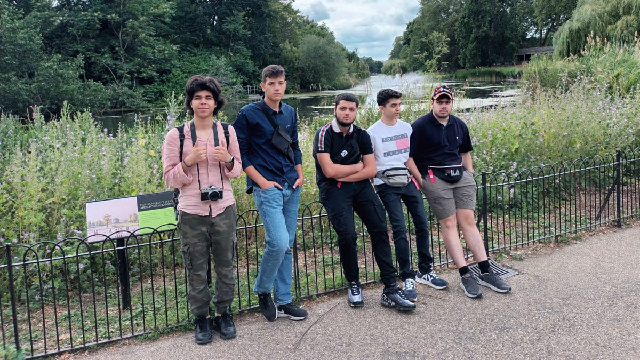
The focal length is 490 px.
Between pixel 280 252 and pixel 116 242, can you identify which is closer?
pixel 280 252

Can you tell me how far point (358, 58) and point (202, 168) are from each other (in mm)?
14701

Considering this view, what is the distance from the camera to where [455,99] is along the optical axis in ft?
38.4

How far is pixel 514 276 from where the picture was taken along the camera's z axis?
189 inches

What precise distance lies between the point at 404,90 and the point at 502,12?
199 ft

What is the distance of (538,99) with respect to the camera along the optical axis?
10.8 metres

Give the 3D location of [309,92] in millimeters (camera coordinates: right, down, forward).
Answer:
(-1144, -9152, 51312)

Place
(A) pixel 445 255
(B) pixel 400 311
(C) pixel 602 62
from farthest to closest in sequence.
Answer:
(C) pixel 602 62
(A) pixel 445 255
(B) pixel 400 311

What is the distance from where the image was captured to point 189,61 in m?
42.5

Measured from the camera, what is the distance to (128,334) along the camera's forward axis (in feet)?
12.5

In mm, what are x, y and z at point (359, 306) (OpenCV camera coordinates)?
(336, 1082, 4199)

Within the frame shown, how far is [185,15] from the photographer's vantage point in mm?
47312

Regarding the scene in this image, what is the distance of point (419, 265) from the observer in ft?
15.5

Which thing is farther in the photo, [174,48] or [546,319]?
[174,48]

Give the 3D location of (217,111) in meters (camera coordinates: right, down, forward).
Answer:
(-0.87, -0.58, 4.18)

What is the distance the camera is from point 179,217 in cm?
352

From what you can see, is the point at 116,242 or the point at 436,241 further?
the point at 436,241

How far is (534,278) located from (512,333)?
4.22 feet

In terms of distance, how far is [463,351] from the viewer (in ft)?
11.0

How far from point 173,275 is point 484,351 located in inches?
128

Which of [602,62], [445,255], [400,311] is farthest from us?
[602,62]

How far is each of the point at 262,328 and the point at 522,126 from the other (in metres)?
6.15

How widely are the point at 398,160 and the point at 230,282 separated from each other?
72.5 inches
